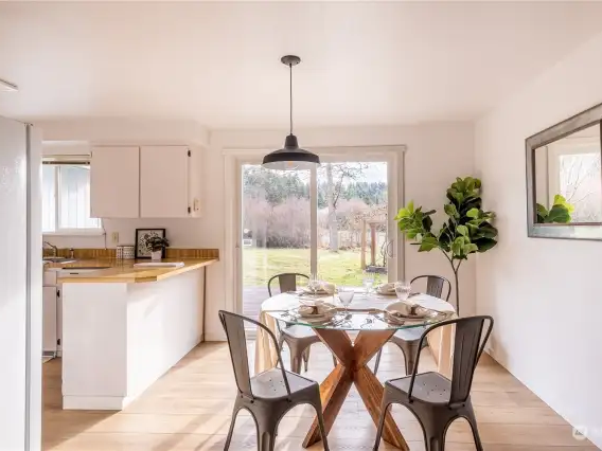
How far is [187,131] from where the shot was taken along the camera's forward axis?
3.89 metres

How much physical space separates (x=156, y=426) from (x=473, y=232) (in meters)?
2.89

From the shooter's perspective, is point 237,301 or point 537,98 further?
point 237,301

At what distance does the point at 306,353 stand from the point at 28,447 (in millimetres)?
1929

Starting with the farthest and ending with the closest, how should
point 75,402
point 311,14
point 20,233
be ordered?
point 75,402 > point 311,14 > point 20,233

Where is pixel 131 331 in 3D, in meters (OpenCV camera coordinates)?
(-1.19, 0.75, 2.77)

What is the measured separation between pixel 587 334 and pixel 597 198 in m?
0.79

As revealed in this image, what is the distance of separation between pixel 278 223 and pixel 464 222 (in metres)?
1.93

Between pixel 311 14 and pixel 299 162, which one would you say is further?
pixel 299 162

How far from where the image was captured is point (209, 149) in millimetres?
4299

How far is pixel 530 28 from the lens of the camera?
2049 mm

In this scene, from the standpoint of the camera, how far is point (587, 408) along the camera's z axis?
7.32 ft

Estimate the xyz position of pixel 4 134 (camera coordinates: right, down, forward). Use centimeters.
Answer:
(-109, -33, 147)

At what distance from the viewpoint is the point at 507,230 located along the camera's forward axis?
327 centimetres

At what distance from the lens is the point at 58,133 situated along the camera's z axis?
397cm

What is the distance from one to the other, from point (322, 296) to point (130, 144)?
263 centimetres

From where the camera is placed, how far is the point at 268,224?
171 inches

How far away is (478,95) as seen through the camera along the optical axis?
316 cm

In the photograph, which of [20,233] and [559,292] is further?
[559,292]

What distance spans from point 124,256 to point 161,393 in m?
1.75

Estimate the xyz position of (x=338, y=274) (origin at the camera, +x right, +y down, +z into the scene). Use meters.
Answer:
(0.42, 0.55, 4.30)

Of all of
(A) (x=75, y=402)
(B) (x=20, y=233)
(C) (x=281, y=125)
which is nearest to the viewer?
(B) (x=20, y=233)

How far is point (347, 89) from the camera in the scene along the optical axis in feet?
9.80
